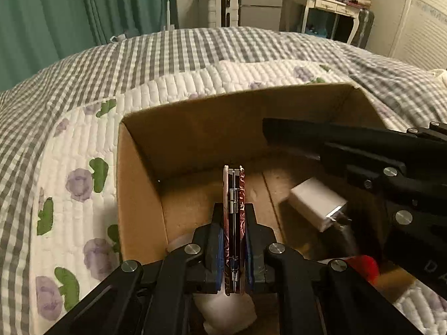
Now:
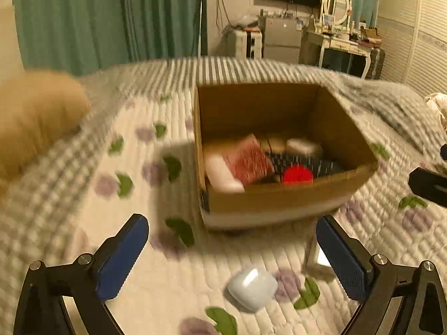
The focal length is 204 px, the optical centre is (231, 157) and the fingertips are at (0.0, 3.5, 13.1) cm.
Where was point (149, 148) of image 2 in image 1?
[87, 209]
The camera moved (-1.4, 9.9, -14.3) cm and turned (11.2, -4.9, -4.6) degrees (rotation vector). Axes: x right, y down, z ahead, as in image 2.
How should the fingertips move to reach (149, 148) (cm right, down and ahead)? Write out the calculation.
Match in image 1: (87, 209)
Lens distortion: too large to triangulate
Depth by eye: about 32.3 cm
Right of the camera: about -13.8 cm
Down from the camera: about -1.6 cm
From the fingertips = (right, down, depth) - fingertips = (-13.8, -1.6, 32.3) - (0.0, 3.5, 13.1) = (-13.8, -5.1, 19.2) cm
Between the fingers? no
